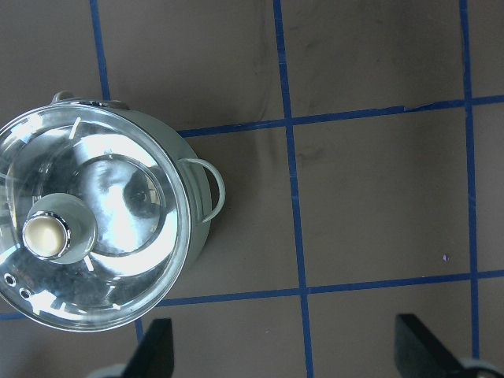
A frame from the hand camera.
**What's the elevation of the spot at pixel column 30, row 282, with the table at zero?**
Around 0.117 meters

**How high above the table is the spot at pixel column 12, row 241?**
Around 0.110 meters

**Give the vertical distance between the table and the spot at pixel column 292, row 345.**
Around 0.000 meters

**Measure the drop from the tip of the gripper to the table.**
Around 0.340 meters

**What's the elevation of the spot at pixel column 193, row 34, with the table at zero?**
Around 0.000 meters

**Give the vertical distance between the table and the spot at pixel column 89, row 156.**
Around 0.069 meters

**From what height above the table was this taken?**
Around 0.491 meters

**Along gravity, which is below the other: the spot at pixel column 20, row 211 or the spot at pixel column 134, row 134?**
The spot at pixel column 20, row 211

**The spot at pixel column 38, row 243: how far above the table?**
Around 0.191 meters

